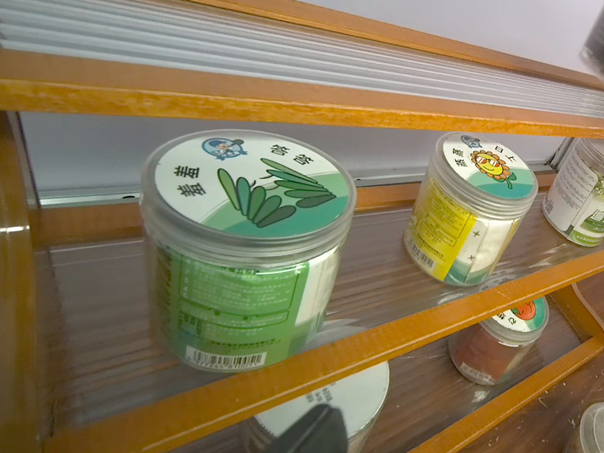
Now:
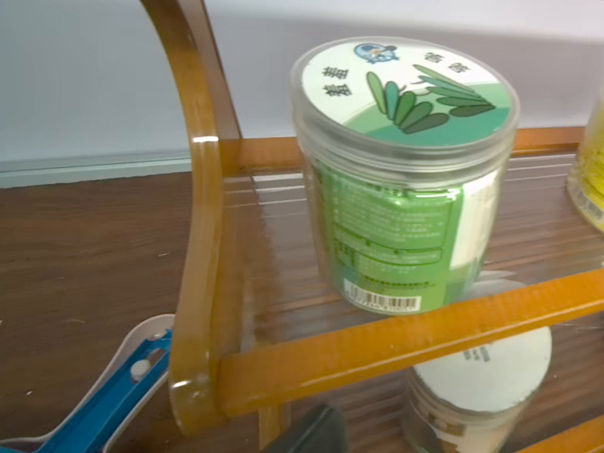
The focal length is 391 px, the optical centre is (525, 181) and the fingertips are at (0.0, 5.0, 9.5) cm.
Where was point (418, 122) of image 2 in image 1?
[269, 216]
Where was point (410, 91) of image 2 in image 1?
[260, 186]
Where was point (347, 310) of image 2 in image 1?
[187, 372]
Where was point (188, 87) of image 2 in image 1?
out of view
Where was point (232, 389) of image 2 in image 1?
out of view
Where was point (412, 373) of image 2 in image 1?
[252, 422]
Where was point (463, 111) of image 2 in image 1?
[308, 202]
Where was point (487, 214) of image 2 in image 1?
[329, 278]
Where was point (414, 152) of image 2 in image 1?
[267, 242]
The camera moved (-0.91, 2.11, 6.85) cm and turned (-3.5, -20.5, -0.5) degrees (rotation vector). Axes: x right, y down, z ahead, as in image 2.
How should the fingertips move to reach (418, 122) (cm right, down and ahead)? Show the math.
In image 1: (269, 216)
Lens distortion: small, but non-square pixels can throw off triangulation
Depth by eye ≈ 14.2 cm
Right of the camera = (x - centre x) × depth / focal length = (418 - 525) × 14.2 / 391 = -3.9 cm
Down from the camera = (y - centre y) × depth / focal length = (122 - 181) × 14.2 / 391 = -2.1 cm
Offset = (right, down, depth) - fingertips = (-3.9, -2.1, 14.2) - (0.0, 5.0, 9.5) = (-3.9, -7.1, 4.7) cm
Would closing now pinch that exact spot? no
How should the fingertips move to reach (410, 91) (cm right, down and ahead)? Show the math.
In image 1: (260, 186)
Lens distortion: small, but non-square pixels can throw off triangulation
Depth by eye ≈ 15.4 cm
Right of the camera ≈ -4.5 cm
Down from the camera ≈ -3.3 cm
Offset = (right, down, depth) - fingertips = (-4.5, -3.3, 15.4) - (0.0, 5.0, 9.5) = (-4.5, -8.3, 5.9) cm
Would closing now pinch that exact spot? no
